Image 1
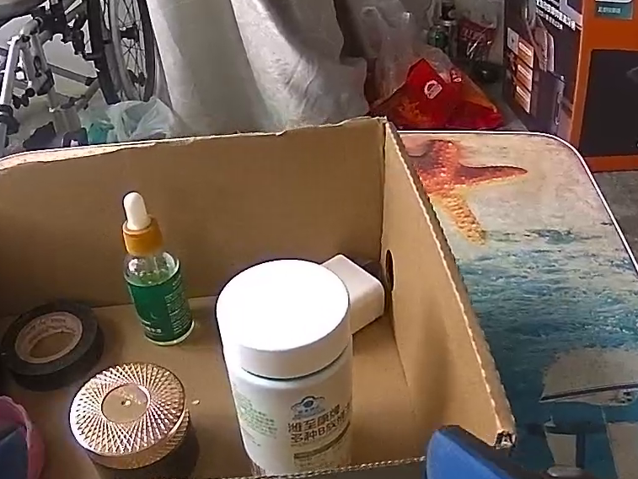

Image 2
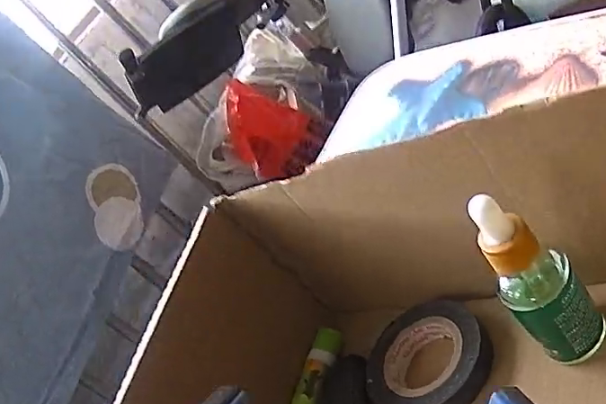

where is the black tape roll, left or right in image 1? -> left
